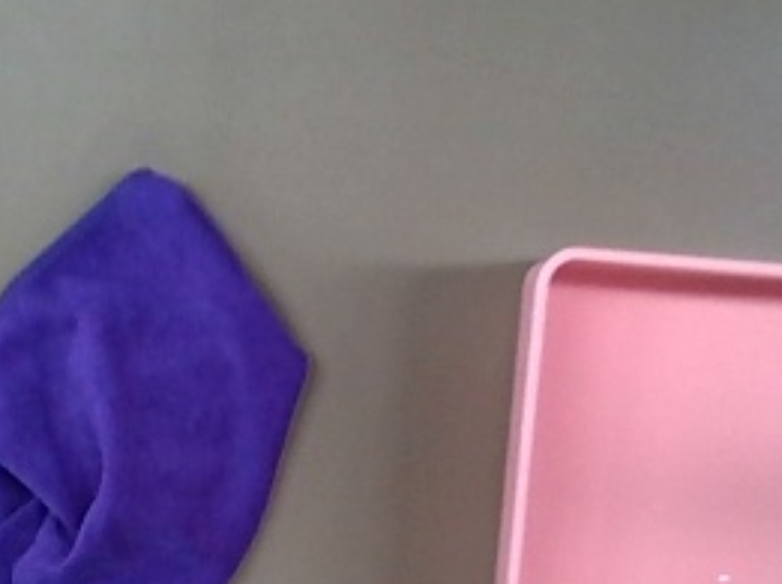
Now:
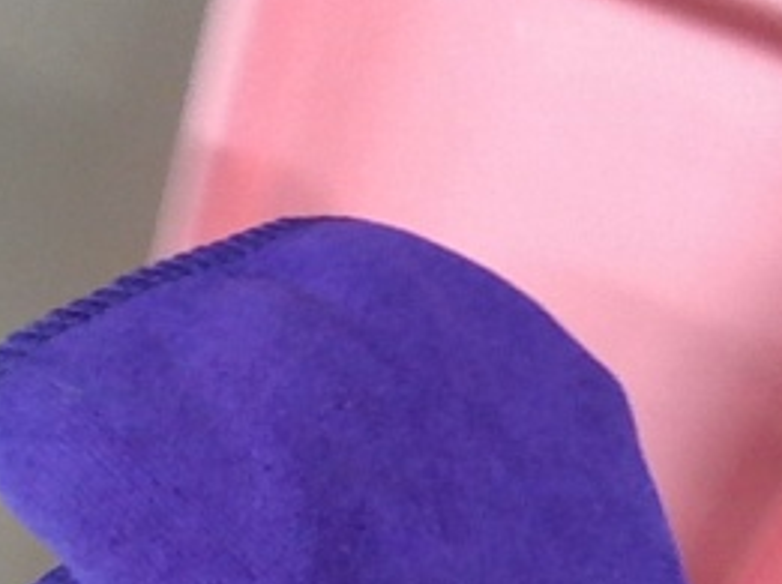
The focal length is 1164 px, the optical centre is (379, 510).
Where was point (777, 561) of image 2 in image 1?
out of view
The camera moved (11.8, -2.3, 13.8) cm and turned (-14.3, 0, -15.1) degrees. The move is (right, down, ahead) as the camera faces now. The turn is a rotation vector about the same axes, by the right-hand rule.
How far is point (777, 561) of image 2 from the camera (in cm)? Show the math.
In image 1: out of view, so can't triangulate
Depth by eye ≈ 43.9 cm
